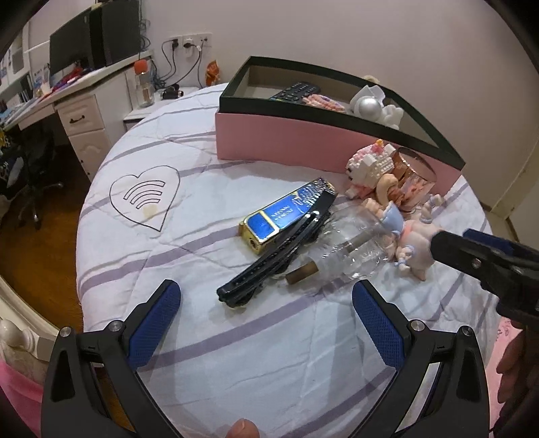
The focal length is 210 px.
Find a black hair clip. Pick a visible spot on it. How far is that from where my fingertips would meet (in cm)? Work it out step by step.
Where the fingertips would meet: pixel (264, 276), depth ≈ 13.1 cm
Black hair clip: pixel (278, 256), depth ≈ 10.8 cm
Ahead = object depth − fingertip depth = 10.8 − 13.1 = -2.3 cm
Right of the fingertips ≈ 0.7 cm
Down from the fingertips ≈ -1.7 cm
Straight-line distance = √(ahead² + right² + down²) = √((-2.3)² + 0.7² + (-1.7)²) = 2.9 cm
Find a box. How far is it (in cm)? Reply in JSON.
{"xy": [255, 126], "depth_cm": 15.4}
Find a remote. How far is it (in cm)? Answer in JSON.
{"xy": [292, 95], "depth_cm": 25.1}
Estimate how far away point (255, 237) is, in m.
0.12
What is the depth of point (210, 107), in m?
0.24
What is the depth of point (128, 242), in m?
0.12
